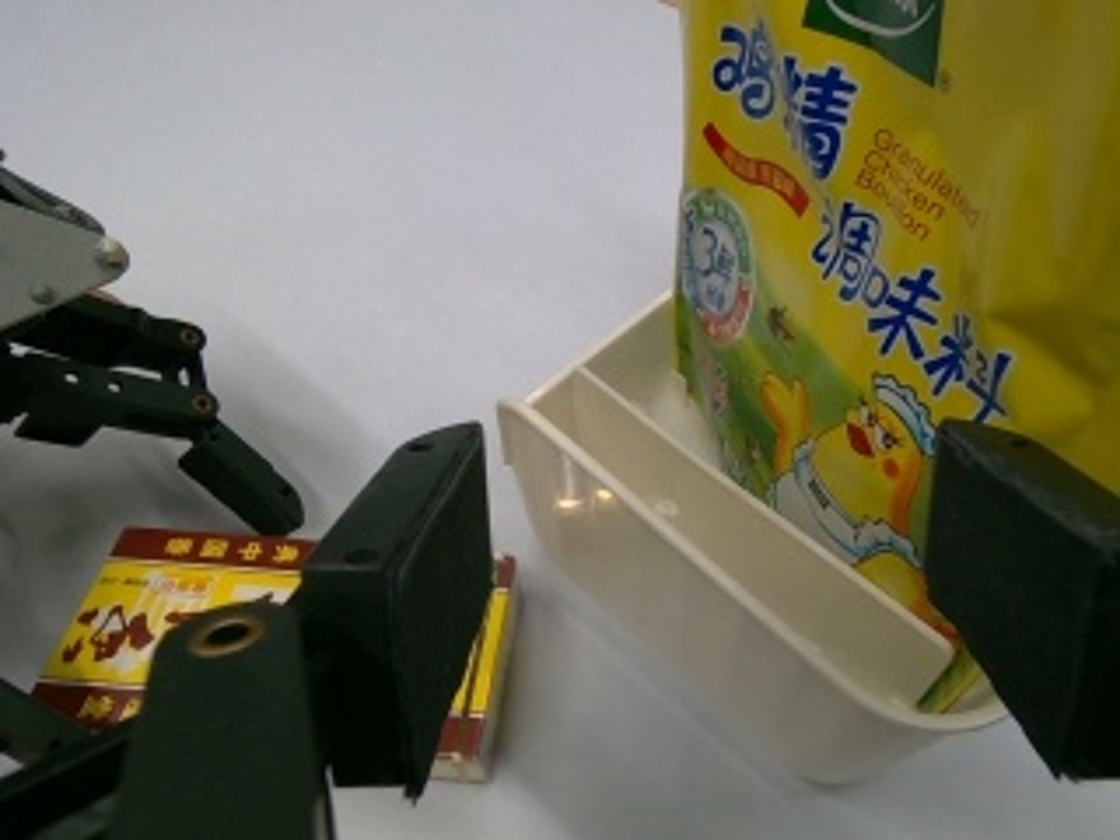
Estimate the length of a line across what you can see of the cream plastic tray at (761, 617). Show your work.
True size ≈ 13.6 cm
Edge pixels: (565, 374), (884, 764)
Size in pixels = √((884 - 565)² + (764 - 374)²) = 504 px
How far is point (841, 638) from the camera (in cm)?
20.0
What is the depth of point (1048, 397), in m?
0.117
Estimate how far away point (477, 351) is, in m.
0.310
